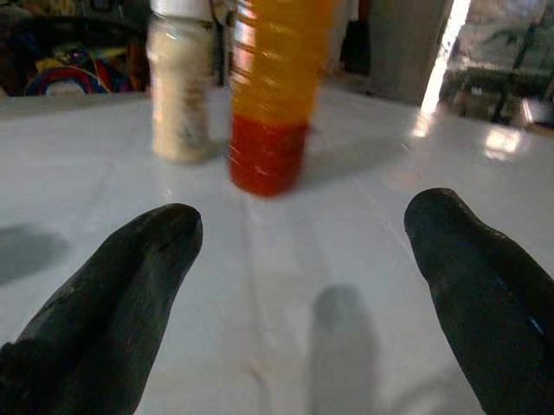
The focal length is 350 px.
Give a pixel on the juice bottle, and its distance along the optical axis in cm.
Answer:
(272,92), 22.5 cm

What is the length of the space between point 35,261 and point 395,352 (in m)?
0.214

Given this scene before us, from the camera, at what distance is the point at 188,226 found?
0.309ft

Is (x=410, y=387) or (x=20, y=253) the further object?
(x=20, y=253)

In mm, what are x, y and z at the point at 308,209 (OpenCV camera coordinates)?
(27, 6, 297)

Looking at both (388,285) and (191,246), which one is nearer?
(191,246)

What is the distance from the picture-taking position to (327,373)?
165 millimetres

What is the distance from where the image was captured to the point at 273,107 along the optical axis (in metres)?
0.229

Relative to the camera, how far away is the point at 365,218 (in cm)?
29.6

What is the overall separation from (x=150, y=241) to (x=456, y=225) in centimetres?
7.1

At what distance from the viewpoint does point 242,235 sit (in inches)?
10.05

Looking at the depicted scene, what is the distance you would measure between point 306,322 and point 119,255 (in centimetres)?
14.1

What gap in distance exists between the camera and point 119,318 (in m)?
0.062

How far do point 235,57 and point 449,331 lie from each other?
201 mm

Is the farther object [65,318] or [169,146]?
[169,146]

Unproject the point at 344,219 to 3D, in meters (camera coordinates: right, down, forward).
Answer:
(0.056, 0.014, 0.290)

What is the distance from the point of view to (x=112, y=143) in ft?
1.254

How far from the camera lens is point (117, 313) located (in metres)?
0.062
